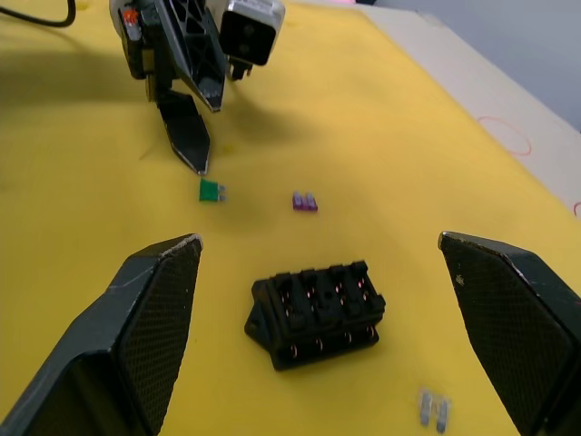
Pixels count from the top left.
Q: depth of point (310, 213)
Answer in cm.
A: Around 26.4 centimetres.
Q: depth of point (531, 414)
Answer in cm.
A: Around 6.7 centimetres.
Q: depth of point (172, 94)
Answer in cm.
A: Around 27.8 centimetres.
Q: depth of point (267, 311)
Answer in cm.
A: Around 18.9 centimetres.
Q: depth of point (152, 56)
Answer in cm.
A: Around 23.4 centimetres.
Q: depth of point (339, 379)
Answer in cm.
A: Around 19.0 centimetres.
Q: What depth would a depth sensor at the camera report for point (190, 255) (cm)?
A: Close to 9.5 centimetres.
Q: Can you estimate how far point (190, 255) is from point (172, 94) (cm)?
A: Around 22.2 centimetres, point to point.
